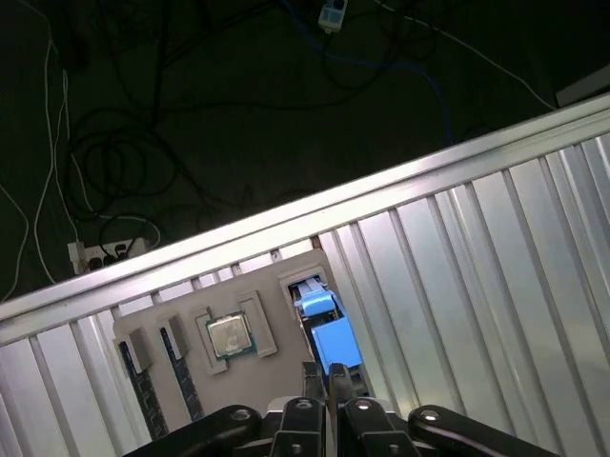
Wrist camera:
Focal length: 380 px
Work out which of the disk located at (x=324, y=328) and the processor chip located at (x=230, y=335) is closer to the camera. disk
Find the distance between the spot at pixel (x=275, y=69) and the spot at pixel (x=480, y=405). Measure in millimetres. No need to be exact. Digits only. 1111
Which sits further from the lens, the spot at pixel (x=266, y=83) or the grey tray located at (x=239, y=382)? spot at pixel (x=266, y=83)
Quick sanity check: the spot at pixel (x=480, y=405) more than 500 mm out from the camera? No
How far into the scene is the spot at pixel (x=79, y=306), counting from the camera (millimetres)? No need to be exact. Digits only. 350
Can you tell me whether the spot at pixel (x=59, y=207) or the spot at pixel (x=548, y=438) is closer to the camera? spot at pixel (x=548, y=438)
